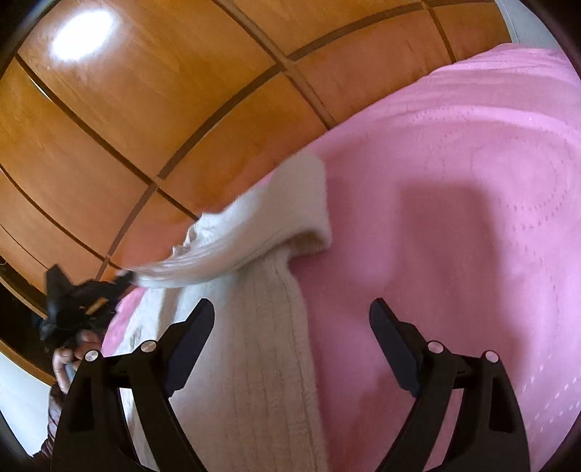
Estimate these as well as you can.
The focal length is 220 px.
Q: Pick the nearer of the spot at pixel (145, 109) and the pink bedspread at pixel (454, 182).
A: The pink bedspread
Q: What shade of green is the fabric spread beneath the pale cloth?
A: It isn't green; it's pink.
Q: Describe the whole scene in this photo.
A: A pale piece of cloth is bunched up and draped over the edge of a pink fabric-covered surface, with part of it hanging down. Behind it is a glossy brown panelled surface, and the view is tilted. Two dark gripper fingers reach in from the bottom, and another dark gripper is at the left, by the end of the cloth.
Q: the depth at the surface at (321, 237) in inches?
A: 8.3 inches
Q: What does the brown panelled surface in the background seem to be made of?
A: Varnished wood
